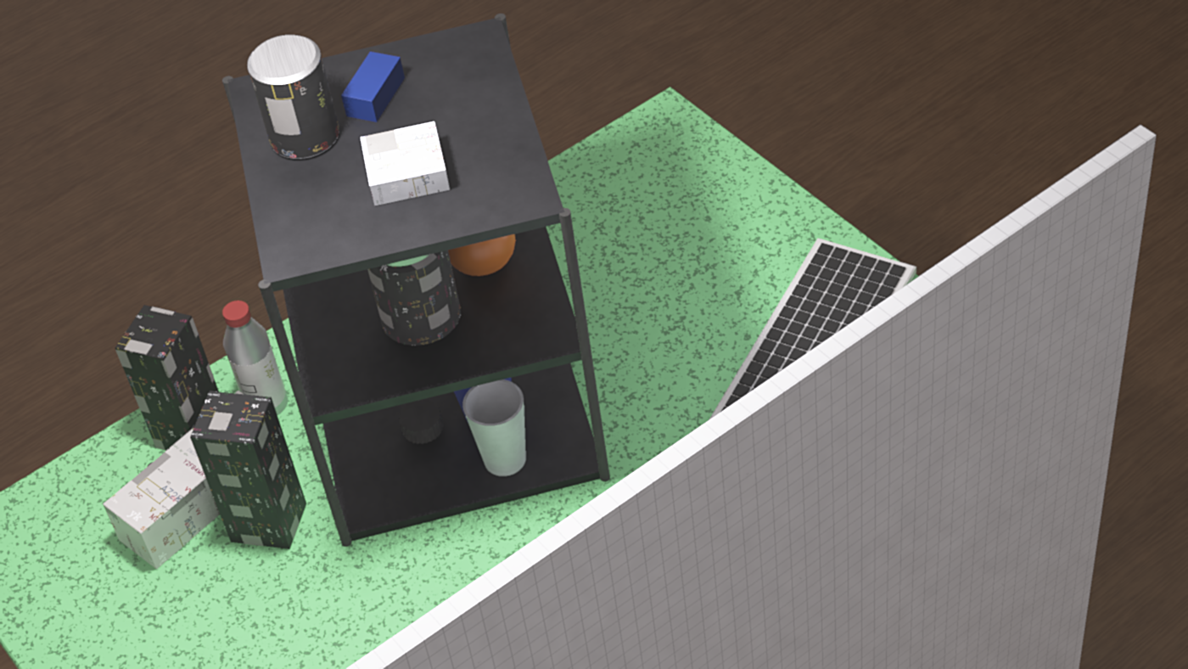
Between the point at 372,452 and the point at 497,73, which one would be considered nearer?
the point at 497,73

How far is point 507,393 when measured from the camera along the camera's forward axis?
2.321m

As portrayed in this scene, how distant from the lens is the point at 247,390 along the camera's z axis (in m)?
2.423

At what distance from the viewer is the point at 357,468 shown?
7.810ft

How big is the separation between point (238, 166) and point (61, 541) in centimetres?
188.6

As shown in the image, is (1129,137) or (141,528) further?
(141,528)

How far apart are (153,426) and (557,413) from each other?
0.476 meters

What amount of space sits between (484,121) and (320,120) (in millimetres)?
170

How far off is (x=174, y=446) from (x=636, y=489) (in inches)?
30.17

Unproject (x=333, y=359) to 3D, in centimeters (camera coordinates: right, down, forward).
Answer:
(-28.0, 2.7, 221.5)

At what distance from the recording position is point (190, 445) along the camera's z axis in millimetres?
2353

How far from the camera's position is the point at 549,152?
4.099 metres

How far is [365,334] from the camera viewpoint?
2235 mm

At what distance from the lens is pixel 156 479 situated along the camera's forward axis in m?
2.325

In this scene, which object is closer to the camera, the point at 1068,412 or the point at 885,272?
the point at 1068,412

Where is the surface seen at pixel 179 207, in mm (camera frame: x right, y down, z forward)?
(-827, -253, 4098)

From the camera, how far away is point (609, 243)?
260.1 cm

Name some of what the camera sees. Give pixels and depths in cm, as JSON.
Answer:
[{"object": "cup", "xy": [497, 424], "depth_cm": 226.8}, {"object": "block", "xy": [372, 87], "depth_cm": 214.1}]
